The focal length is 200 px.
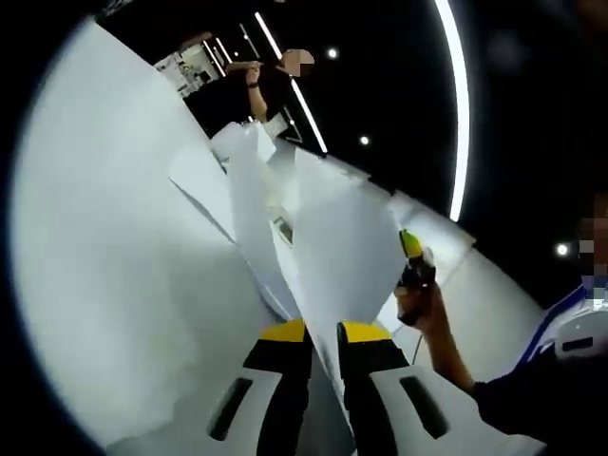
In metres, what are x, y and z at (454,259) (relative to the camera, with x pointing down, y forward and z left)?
(0.436, 2.306, -1.857)

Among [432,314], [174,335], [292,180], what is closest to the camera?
[174,335]

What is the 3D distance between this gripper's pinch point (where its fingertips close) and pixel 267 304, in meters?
0.112

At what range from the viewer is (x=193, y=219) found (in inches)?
6.90

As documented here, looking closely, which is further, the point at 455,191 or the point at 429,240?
the point at 429,240

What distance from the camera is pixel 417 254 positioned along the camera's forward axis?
255 mm

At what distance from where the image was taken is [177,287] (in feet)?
0.307

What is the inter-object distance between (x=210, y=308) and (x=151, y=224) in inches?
2.79

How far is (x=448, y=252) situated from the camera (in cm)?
241.1

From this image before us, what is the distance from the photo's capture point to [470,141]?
1394 mm

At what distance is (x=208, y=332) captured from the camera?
0.306ft

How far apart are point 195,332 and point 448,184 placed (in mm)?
3225

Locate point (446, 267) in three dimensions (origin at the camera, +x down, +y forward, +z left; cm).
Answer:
(52.9, 229.4, -171.5)

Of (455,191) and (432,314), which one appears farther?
(455,191)

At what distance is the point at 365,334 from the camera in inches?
3.43

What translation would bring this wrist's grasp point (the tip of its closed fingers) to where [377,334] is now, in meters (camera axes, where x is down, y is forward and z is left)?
(0.002, -0.038, -0.031)

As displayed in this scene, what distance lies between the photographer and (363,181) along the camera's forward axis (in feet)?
12.619

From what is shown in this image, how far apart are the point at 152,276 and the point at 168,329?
0.031m

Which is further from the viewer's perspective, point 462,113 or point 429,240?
point 429,240

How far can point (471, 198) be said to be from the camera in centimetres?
213.2

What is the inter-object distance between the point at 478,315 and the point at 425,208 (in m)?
1.910

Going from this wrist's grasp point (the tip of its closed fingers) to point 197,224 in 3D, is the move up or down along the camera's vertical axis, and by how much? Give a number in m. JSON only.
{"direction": "up", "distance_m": 0.054}

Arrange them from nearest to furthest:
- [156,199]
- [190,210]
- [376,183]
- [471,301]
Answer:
[156,199], [190,210], [471,301], [376,183]

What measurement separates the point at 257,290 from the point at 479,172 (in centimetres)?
266.4

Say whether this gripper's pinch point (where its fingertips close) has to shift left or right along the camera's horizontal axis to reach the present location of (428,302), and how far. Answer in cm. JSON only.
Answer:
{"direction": "right", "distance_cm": 19.3}

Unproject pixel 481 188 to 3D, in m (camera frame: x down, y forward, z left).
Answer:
(-0.506, 1.906, -2.044)
